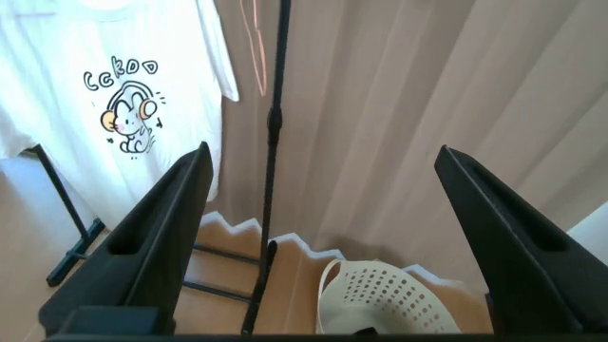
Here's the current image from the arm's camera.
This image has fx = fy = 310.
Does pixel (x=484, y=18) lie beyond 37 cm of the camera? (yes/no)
Yes
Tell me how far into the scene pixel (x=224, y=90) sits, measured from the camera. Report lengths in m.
0.781 m
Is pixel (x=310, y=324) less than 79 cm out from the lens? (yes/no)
No
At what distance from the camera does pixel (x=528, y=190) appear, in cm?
89.7 cm
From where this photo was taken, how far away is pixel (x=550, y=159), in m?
0.814 m
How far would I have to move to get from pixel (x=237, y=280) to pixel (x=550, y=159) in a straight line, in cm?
109.7 cm
